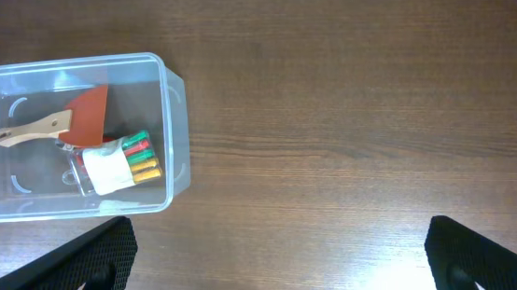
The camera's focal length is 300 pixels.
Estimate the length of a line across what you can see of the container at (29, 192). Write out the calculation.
True span: about 18.9 cm
Edges: (77, 58), (86, 217)
Span in pixels = sqrt((86 - 77)^2 + (217 - 58)^2) = 159 px
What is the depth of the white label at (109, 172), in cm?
41.7
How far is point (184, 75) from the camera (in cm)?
45.2
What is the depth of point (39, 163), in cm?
46.1
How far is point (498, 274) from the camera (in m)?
0.06
